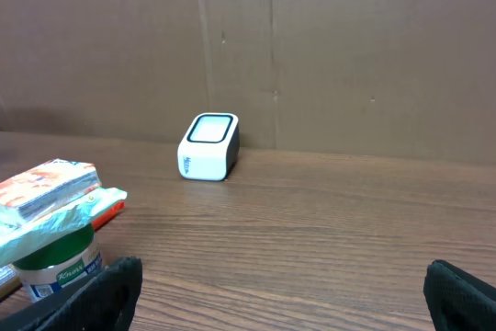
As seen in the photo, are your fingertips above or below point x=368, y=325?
above
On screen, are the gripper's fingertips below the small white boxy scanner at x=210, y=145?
yes
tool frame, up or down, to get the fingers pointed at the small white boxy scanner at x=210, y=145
down
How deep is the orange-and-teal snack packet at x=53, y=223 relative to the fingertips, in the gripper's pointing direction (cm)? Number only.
13.7
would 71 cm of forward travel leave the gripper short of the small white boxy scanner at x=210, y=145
no
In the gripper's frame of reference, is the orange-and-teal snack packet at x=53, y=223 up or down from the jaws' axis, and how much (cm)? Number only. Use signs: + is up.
-8.2
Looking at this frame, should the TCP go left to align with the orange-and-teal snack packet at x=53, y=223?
yes
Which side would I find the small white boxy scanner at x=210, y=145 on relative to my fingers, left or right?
left
